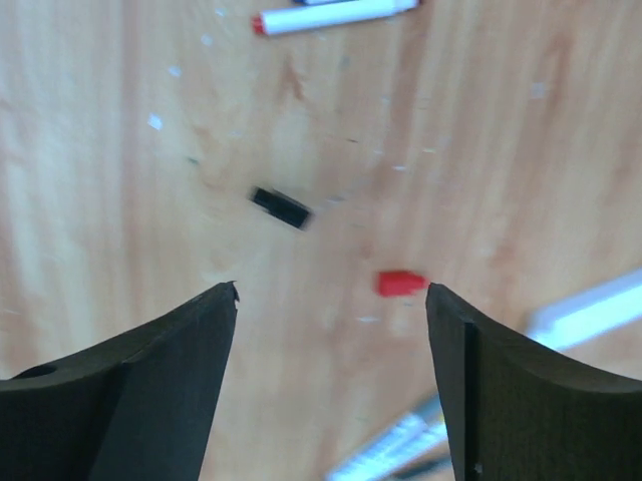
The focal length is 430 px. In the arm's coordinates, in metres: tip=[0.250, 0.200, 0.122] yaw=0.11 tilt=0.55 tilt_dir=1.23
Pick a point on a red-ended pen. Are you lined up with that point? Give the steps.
Red-ended pen: pixel (284, 20)
Spot straight below the gripper: (289, 207)
Gap right in the image ≈ 0.001 m
Gap up in the image ≈ 0.094 m
Image right, in the arm's axes = (cos(yaw), sin(yaw)) = (cos(0.11), sin(0.11)) = (0.994, 0.110)
Image up, in the arm's axes = (-sin(yaw), cos(yaw)) = (-0.110, 0.994)
Move = gap right · image right + gap up · image up = 0.001 · (0.994, 0.110) + 0.094 · (-0.110, 0.994) = (-0.009, 0.094) m
Goal = tip + move = (0.250, 0.200) + (-0.009, 0.094) = (0.241, 0.294) m
Distance to move = √((-0.009)² + 0.094²) = 0.094 m
Lined up (within 0.02 m)? 0.094 ≥ 0.02, so no
